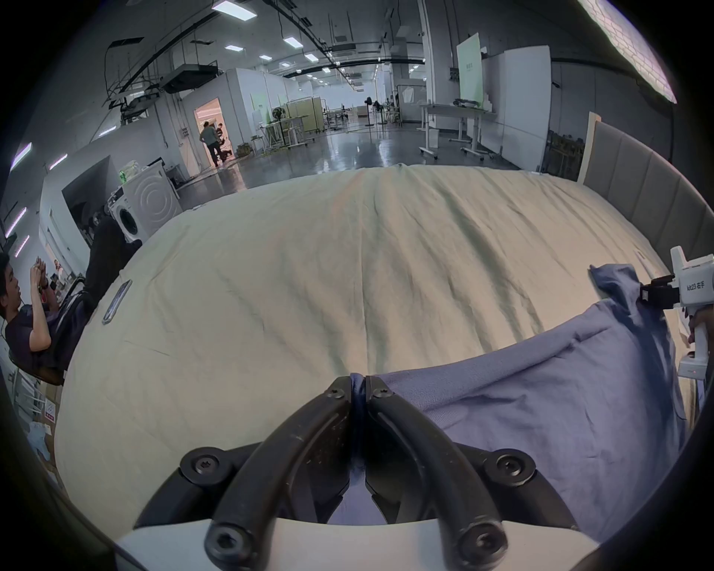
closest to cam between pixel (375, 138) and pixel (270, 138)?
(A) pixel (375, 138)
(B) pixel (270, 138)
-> (A)
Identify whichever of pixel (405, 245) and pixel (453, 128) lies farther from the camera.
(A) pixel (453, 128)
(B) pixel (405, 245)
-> (A)
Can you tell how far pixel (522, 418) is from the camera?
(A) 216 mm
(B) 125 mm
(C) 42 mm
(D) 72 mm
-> (B)
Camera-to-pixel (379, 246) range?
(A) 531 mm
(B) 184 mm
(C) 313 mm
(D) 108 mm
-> (C)
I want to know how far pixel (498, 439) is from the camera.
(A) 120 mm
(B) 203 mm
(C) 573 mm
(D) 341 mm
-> (A)
